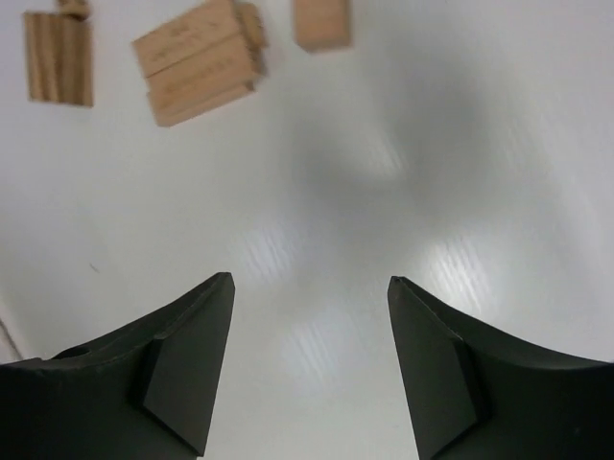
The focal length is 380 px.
Tell me how far into the scene the tower seen at [197, 62] sits, measured from the camera.
A: 114 millimetres
B: 233 millimetres
-> B
Checking: how far is point [224, 49] from my camera right now?
A: 142 millimetres
B: 89 millimetres
C: 227 millimetres
D: 55 millimetres
-> C
Please tell me the depth of point [59, 57] as seen from the camera.
A: 861 millimetres
B: 267 millimetres
C: 1548 millimetres
D: 479 millimetres
-> B
Looking at this photo, what's the depth of point [552, 44]?
A: 130 millimetres
B: 206 millimetres
-> B
Compute the norm of the vector from the tower seen at [197, 62] to point [224, 49]. Report lengths in millimetres.
-> 20 millimetres
Looking at this photo, what's the depth of point [592, 182]?
A: 215 millimetres
B: 458 millimetres
-> A
